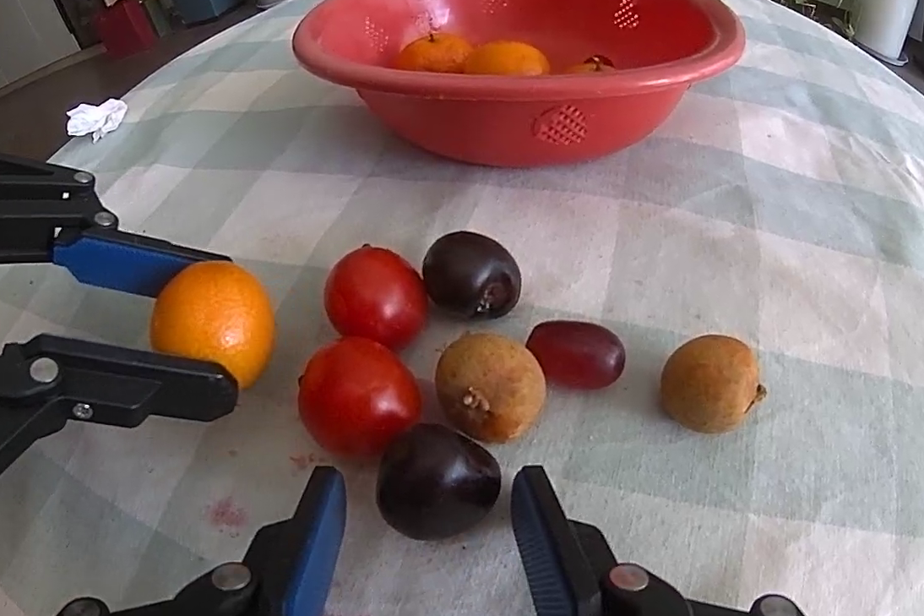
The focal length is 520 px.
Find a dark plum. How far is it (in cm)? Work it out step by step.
Position in the image: (440, 479)
Opposite edges: (381, 459), (488, 512)
Size in pixels = √((488 − 381)² + (512 − 459)²) = 119 px
Real size ≈ 2.7 cm
Depth = focal length × real size ÷ size in pixels = 520 × 2.7 ÷ 119 = 11.8 cm
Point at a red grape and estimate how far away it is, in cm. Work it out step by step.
Position in the image: (576, 354)
Opposite edges: (575, 320), (575, 389)
Size in pixels = 389 − 320 = 69 px
Real size ≈ 1.8 cm
Depth = focal length × real size ÷ size in pixels = 520 × 1.8 ÷ 69 = 13.6 cm
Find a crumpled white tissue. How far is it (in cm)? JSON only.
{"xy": [95, 118], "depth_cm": 29.6}
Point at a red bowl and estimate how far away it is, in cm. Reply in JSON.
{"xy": [508, 126], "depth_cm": 15.9}
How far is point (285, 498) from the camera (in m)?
0.137
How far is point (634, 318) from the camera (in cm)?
15.1
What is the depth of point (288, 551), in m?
0.086
